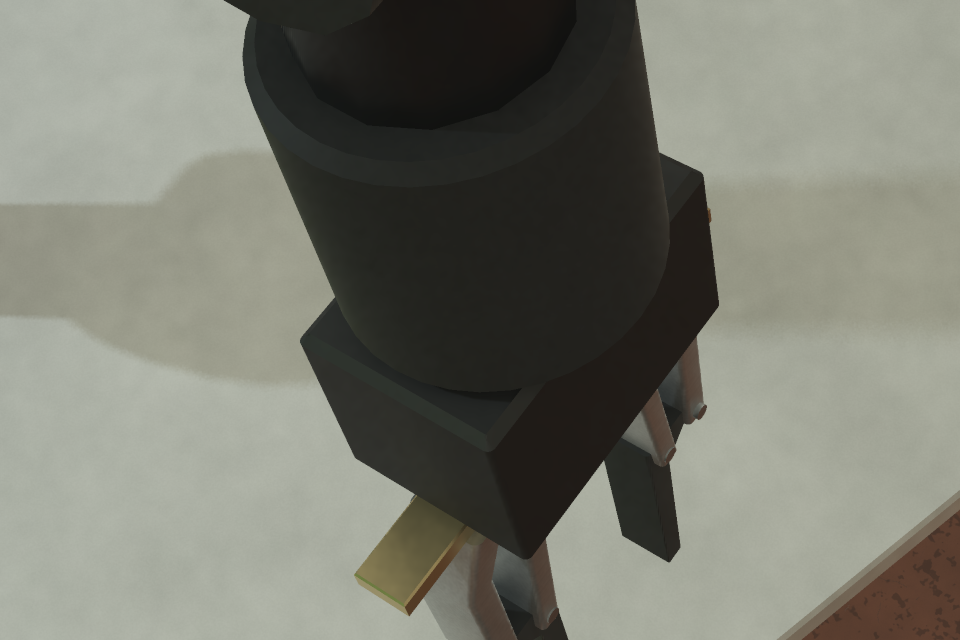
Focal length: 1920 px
[request] Report the depth value at the point at (432, 551).
[reply] 42.4 centimetres
[request] checking depth order, the point at (495, 366) or the point at (427, 116) nearer the camera?
[reply] The point at (427, 116)
[request] distance camera the point at (696, 379)
[reply] 49.6 centimetres
